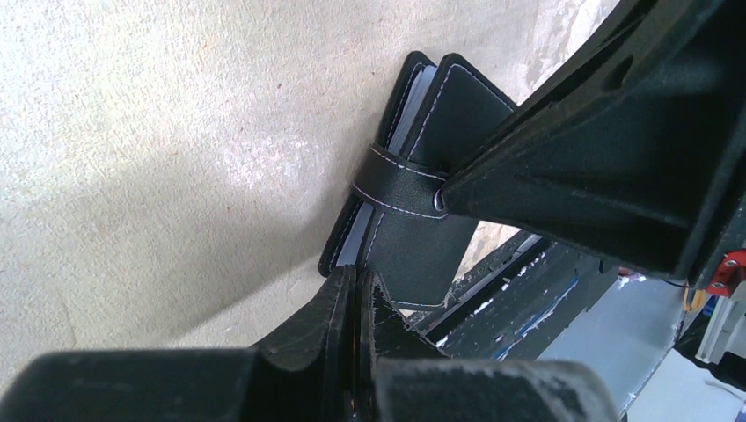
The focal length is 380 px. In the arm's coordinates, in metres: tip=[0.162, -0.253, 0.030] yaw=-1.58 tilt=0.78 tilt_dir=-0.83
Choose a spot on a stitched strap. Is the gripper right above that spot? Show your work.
Stitched strap: at (397, 185)
Where the gripper would land: (334, 259)
Offset right in the image ≈ 0.017 m
Offset up in the image ≈ 0.034 m
Image right, in the arm's axes = (cos(yaw), sin(yaw)) = (cos(-1.58), sin(-1.58)) = (-0.009, -1.000)
Image up, in the arm's axes = (-sin(yaw), cos(yaw)) = (1.000, -0.009)
Move = offset right × image right + offset up × image up = 0.017 × (-0.009, -1.000) + 0.034 × (1.000, -0.009) = (0.034, -0.017) m
New position = tip + move = (0.162, -0.253) + (0.034, -0.017) = (0.196, -0.270) m
Length of the move = √(0.034² + (-0.017)²) = 0.038 m
Lined up (within 0.02 m)? 0.038 ≥ 0.02, so no
